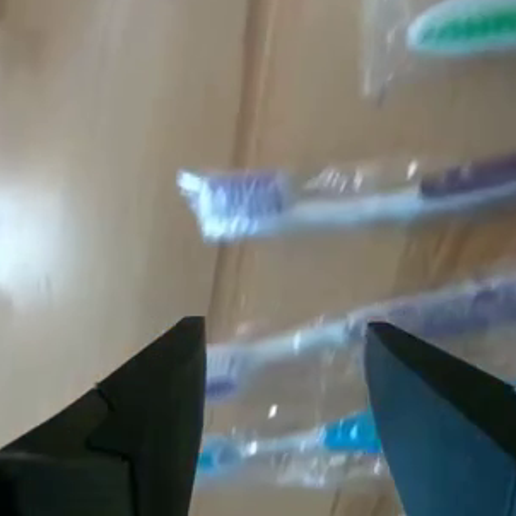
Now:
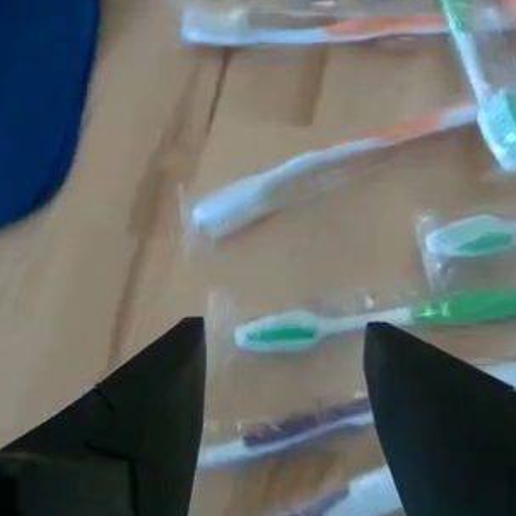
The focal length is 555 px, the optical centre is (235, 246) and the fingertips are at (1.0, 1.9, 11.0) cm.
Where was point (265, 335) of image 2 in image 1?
[458, 30]
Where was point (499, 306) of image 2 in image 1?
out of view
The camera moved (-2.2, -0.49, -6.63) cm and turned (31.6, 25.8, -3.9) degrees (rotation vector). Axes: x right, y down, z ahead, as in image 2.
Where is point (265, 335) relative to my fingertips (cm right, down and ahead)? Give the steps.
In image 1: (458, 30)
Lens distortion: small
Without the rotation = (458, 30) rotated by (-31.6, -25.8, 3.9) degrees = (190, 361)
Disparity in x = 190 − 265 = -75 px
Pixels from centre = 190 − 235 = -45 px
Depth = (focal length × move right − pixels from centre × move ahead) / disparity = (555 × (-2.2) − (-45) × (-6.63)) / (-75) = (-1221 − 298.35) / (-75) = -1519.35 / (-75) = 20.3 cm
Right of the camera = (x − centre x) × depth / focal length = (265 − 235) × 20.3 / 555 = 1.1 cm
Down from the camera = (y − centre y) × depth / focal length = (335 − 246) × 20.3 / 555 = 3.3 cm
From the fingertips = (right, down, depth) − fingertips = (1.1, 3.3, 20.3) − (1.0, 1.9, 11.0) = (0.1, 1.4, 9.3) cm
Is that point where the fingertips would close? no
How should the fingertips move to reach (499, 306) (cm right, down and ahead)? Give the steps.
In image 1: out of view, so can't triangulate
Depth by eye ≈ 20.5 cm
Right of the camera = (x − centre x) × depth / focal length = (499 − 235) × 20.5 / 555 = 9.8 cm
Down from the camera = (y − centre y) × depth / focal length = (306 − 246) × 20.5 / 555 = 2.2 cm
From the fingertips = (right, down, depth) − fingertips = (9.8, 2.2, 20.5) − (1.0, 1.9, 11.0) = (8.8, 0.3, 9.5) cm
Is that point where the fingertips would close? no
